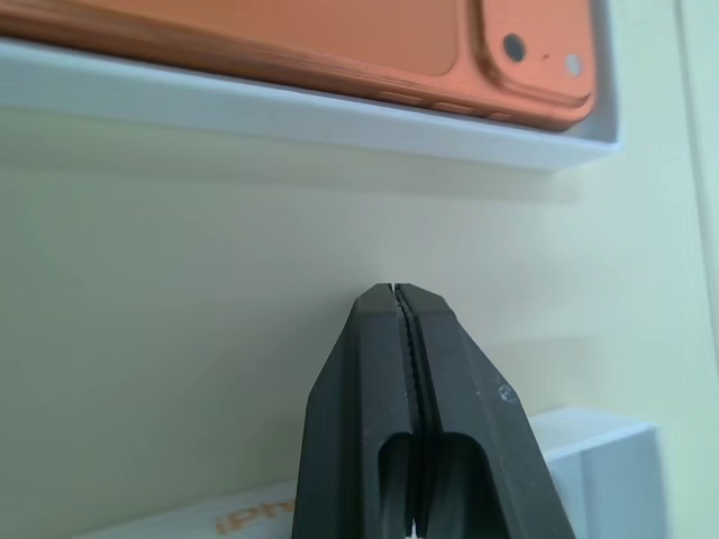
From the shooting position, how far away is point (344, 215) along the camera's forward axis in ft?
0.34

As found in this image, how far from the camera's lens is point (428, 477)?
6.2 cm

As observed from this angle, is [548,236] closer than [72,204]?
No

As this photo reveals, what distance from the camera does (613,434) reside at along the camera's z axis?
0.10 meters

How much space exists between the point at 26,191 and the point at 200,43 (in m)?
0.04

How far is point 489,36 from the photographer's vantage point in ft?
0.33

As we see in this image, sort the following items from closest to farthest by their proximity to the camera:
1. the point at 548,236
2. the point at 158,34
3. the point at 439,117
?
the point at 158,34 < the point at 439,117 < the point at 548,236

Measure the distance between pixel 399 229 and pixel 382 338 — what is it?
4.6 cm

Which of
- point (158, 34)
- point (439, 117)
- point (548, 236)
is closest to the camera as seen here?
point (158, 34)

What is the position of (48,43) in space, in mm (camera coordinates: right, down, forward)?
(-47, -35, 67)

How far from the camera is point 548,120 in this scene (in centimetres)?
11.3

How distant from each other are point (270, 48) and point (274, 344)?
57mm

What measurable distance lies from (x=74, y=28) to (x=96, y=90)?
10 millimetres

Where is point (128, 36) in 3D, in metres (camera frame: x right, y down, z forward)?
(-0.035, -0.036, 0.068)

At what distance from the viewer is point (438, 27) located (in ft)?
0.32

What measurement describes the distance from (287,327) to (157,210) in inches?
1.40

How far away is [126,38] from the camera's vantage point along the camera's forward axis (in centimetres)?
6.8

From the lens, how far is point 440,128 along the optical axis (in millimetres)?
100

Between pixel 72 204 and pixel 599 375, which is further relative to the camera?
pixel 599 375

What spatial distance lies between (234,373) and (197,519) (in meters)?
0.03

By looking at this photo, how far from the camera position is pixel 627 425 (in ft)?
0.36

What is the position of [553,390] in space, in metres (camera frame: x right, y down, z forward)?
(0.058, 0.035, 0.127)

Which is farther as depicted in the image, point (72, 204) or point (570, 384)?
point (570, 384)
